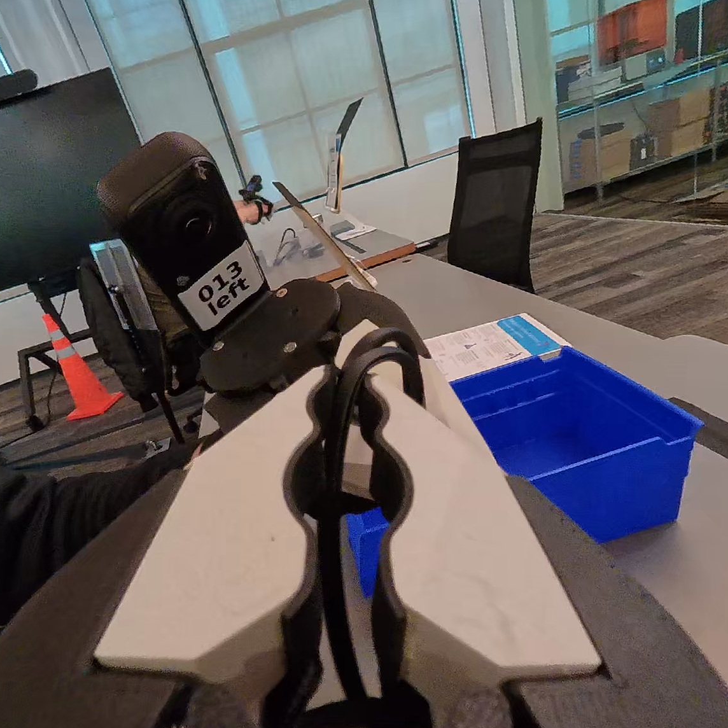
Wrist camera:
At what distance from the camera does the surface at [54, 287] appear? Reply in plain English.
11.4 feet.
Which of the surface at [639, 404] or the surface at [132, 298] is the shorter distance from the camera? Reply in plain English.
It's the surface at [639, 404].
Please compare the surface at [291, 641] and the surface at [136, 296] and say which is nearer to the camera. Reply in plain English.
Should be the surface at [291, 641].
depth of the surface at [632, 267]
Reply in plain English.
Its depth is about 10.4 feet.
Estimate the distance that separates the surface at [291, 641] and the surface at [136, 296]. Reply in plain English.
Estimated: 6.1 feet.
